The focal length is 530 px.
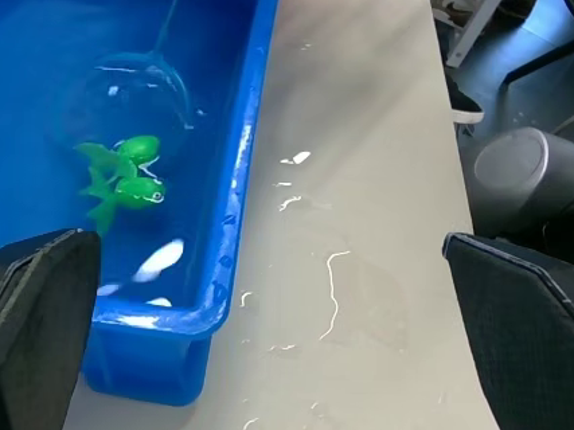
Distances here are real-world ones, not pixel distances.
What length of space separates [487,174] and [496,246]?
0.402m

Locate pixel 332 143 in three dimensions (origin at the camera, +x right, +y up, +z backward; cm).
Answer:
(2.7, 4.3, -32.0)

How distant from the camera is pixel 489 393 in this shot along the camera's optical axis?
8.7 centimetres

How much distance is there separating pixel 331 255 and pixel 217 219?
0.337 feet

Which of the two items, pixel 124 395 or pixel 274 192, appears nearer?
pixel 124 395

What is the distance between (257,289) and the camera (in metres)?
0.246

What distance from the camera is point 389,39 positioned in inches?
15.97

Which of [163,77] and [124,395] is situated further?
[163,77]

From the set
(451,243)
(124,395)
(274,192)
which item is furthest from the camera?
(274,192)

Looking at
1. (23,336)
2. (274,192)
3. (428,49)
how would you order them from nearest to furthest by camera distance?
(23,336)
(274,192)
(428,49)

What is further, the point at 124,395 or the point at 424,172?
the point at 424,172

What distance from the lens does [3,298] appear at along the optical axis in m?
0.064

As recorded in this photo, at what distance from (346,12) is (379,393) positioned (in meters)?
0.300

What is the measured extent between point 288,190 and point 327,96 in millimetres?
93

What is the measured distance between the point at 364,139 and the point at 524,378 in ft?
0.861

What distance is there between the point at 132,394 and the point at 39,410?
0.140m

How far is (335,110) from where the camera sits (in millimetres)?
340

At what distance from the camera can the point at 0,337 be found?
0.059 metres

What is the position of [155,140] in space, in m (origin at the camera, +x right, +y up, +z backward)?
(-0.064, 0.036, -0.252)

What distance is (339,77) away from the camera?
14.31 inches

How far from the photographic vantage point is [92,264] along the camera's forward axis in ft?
0.300

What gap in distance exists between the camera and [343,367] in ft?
0.760

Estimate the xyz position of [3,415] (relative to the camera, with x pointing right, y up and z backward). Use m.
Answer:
(-0.033, -0.023, -0.058)
